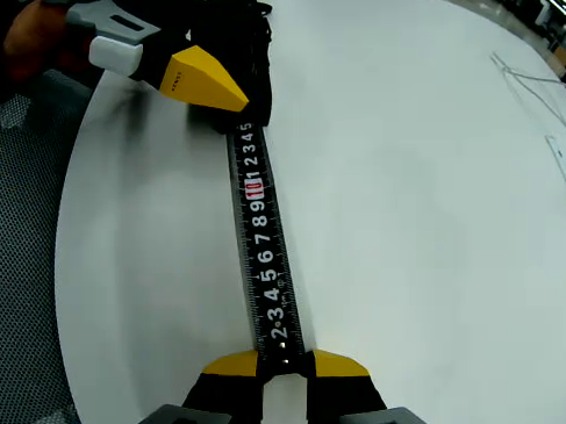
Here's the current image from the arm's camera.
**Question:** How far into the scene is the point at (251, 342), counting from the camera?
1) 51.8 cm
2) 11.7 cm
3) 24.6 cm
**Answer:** 2) 11.7 cm

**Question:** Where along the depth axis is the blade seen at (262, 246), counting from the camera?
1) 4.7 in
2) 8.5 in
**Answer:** 1) 4.7 in

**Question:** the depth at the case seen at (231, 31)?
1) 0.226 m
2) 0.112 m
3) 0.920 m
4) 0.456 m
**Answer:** 2) 0.112 m

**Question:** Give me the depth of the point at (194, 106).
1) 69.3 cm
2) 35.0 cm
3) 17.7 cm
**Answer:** 3) 17.7 cm

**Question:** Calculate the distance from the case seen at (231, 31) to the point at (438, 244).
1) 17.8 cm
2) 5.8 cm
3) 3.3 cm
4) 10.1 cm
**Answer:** 1) 17.8 cm

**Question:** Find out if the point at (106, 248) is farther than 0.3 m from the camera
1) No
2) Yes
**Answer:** 1) No

